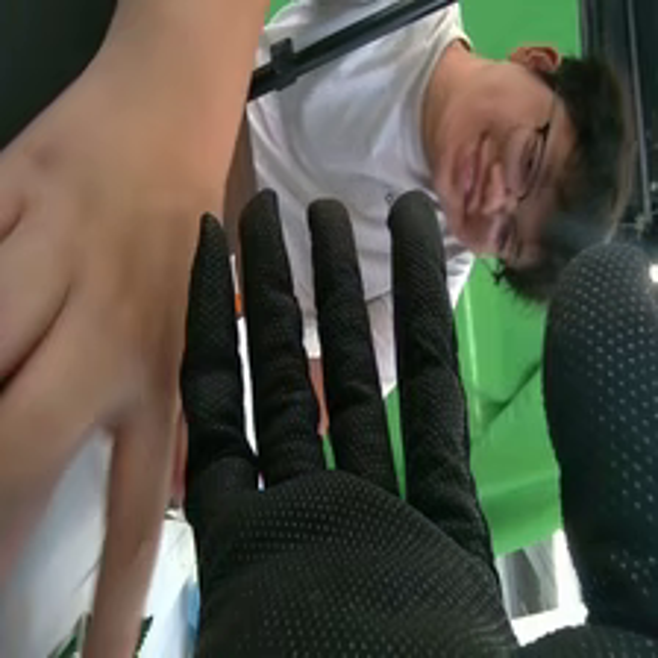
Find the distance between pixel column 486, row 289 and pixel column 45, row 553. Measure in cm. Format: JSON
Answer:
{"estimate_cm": 146.6}
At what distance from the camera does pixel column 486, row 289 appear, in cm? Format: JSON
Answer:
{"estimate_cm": 138.2}
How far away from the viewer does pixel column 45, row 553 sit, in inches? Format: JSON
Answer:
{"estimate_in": 5.5}
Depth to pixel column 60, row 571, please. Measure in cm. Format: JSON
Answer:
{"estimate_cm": 14.4}
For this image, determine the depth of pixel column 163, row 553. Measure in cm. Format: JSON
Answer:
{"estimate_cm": 20.7}
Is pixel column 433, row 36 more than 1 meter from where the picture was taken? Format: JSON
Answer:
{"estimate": false}
